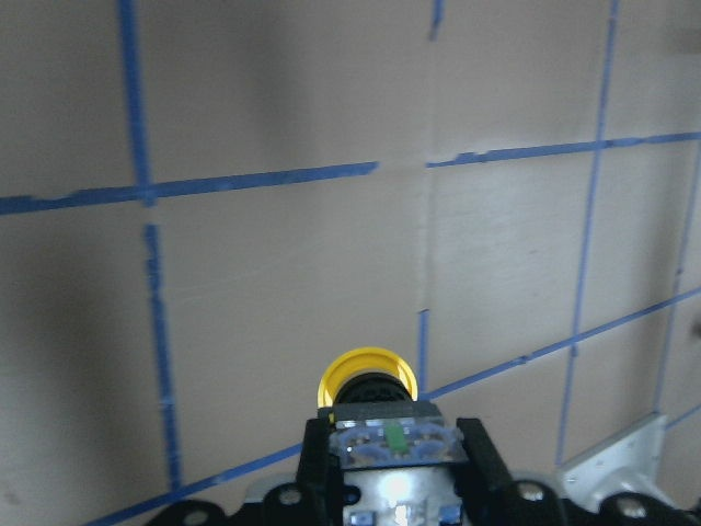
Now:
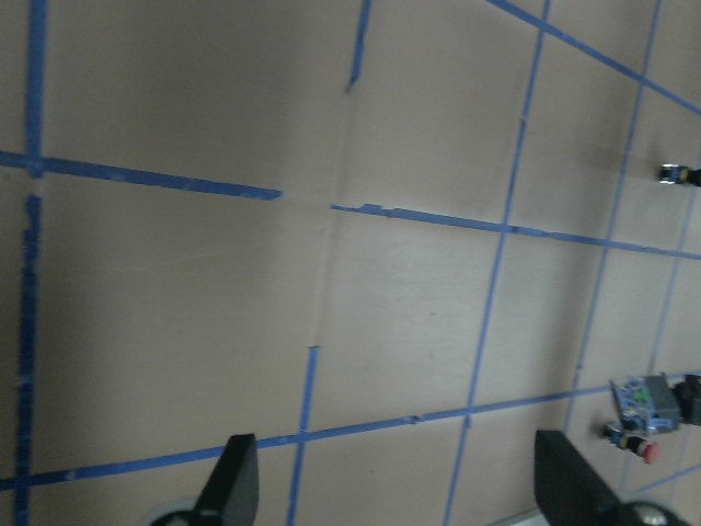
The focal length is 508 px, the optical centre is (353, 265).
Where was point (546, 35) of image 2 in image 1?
out of view
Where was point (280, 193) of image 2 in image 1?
[376, 164]
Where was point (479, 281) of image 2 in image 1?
[577, 207]
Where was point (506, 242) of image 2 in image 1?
[601, 159]
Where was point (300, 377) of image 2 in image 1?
[416, 341]
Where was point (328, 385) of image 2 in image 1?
[442, 343]
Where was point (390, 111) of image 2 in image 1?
[474, 45]
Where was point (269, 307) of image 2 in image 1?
[380, 281]
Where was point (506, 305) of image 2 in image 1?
[605, 226]
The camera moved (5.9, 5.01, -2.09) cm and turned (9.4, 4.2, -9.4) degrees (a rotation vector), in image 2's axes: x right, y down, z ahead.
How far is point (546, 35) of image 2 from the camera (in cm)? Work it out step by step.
Same point in image 1: out of view, so can't triangulate
Depth ≈ 58.9 cm
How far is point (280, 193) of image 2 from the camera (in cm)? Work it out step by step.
Same point in image 1: (376, 164)
Lens distortion: small
Without the rotation = (376, 164) rotated by (-9.4, -4.2, 9.4) degrees = (348, 250)
Shift in x = 348 − 280 = 68 px
Pixels from centre = 348 − 353 = -5 px
Depth = (focal length × move right − pixels from centre × move ahead) / shift = (508 × 5.9 − (-5) × (-2.09)) / 68 = (2997.2 − 10.45) / 68 = 2986.75 / 68 = 43.9 cm
